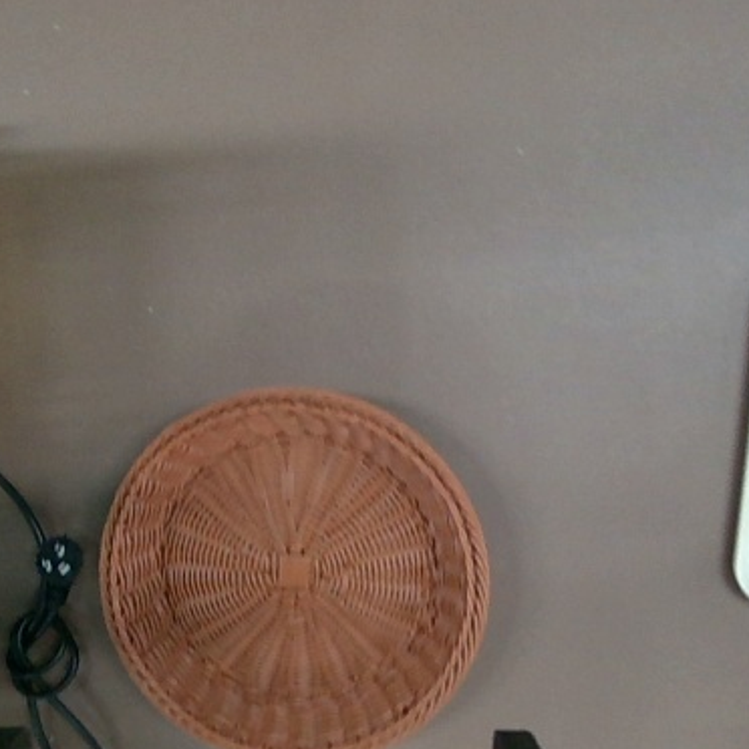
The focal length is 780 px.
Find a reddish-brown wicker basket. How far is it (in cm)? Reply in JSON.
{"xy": [296, 572], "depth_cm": 62.4}
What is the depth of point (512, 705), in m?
0.644
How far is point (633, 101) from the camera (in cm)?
55.9
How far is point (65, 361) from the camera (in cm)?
62.4
